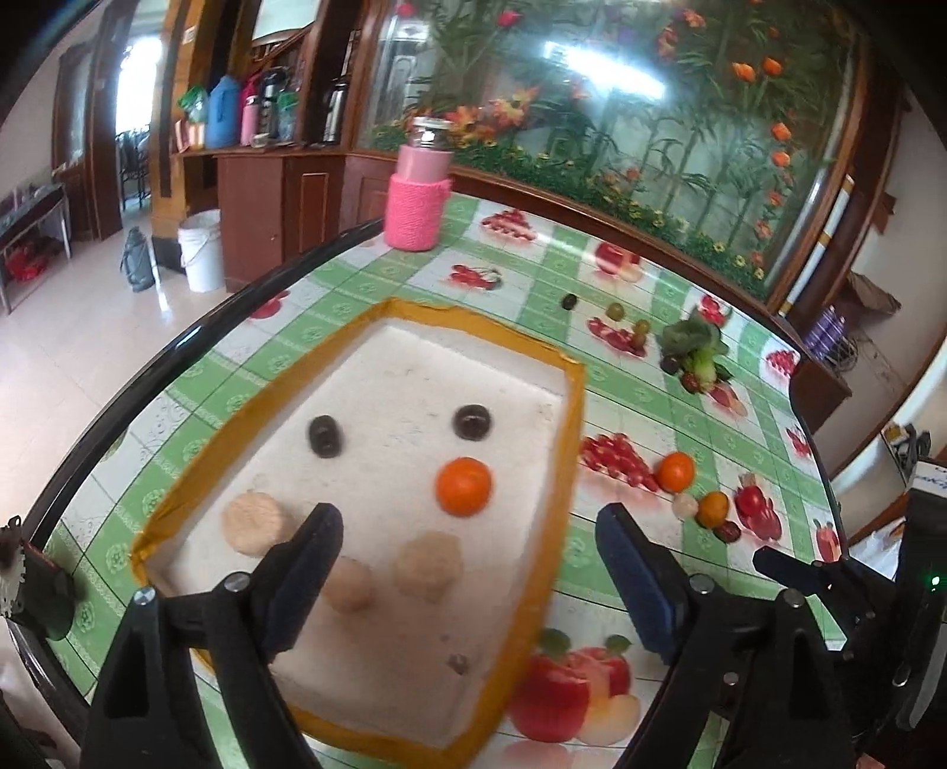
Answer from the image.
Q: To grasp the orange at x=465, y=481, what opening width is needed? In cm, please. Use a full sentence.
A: From the image, the width of the orange at x=465, y=481 is estimated at 3.2 centimetres.
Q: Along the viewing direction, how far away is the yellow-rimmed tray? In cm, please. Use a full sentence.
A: The camera sees the yellow-rimmed tray at a depth of 13.5 centimetres.
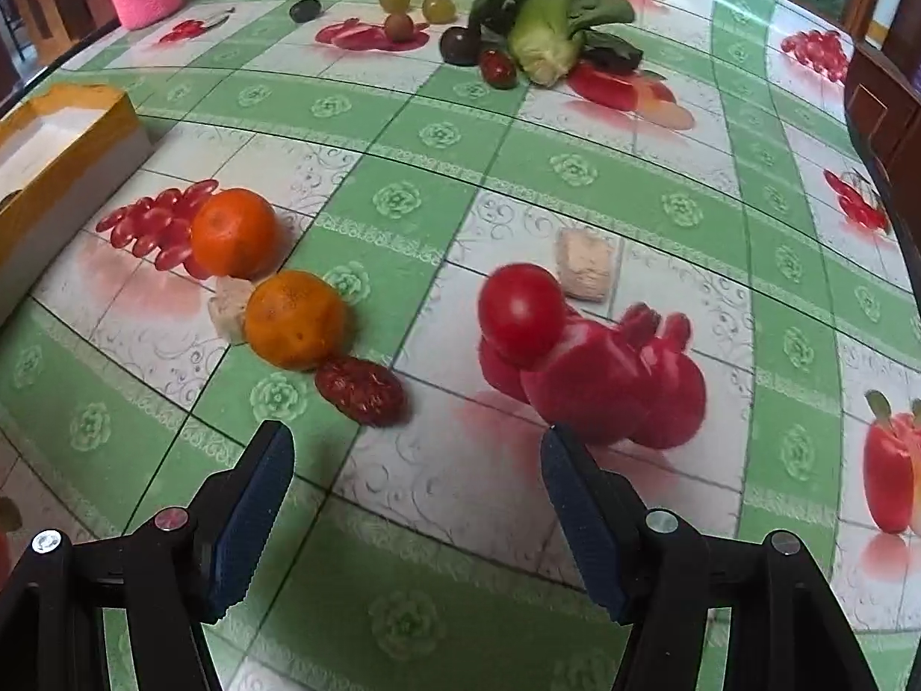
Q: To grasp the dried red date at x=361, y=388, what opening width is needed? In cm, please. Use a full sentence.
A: From the image, the width of the dried red date at x=361, y=388 is estimated at 1.8 centimetres.
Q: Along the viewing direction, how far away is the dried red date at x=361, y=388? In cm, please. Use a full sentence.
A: The camera sees the dried red date at x=361, y=388 at a depth of 13.3 centimetres.
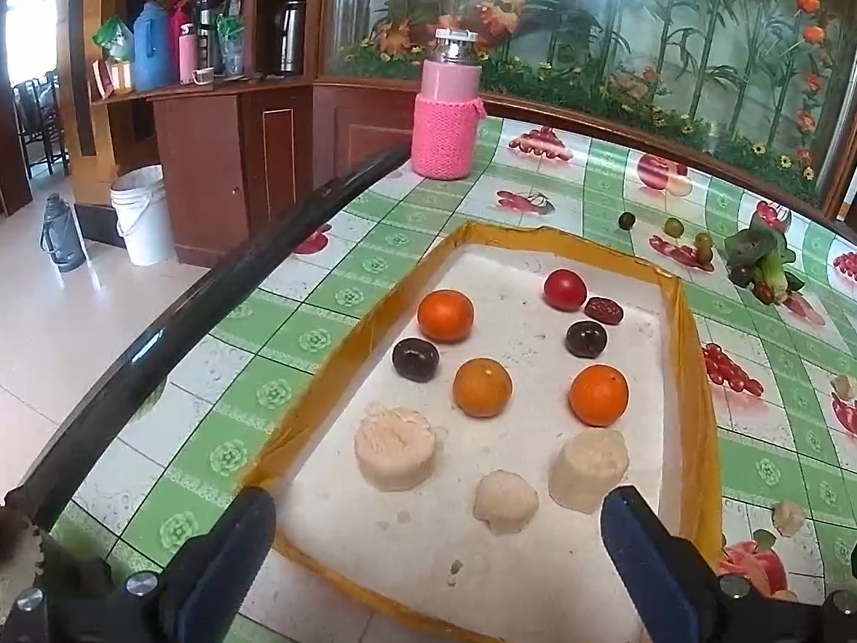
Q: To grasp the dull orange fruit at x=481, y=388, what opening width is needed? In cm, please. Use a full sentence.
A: From the image, the width of the dull orange fruit at x=481, y=388 is estimated at 3.2 centimetres.
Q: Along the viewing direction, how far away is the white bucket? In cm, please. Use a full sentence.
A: The camera sees the white bucket at a depth of 137.5 centimetres.
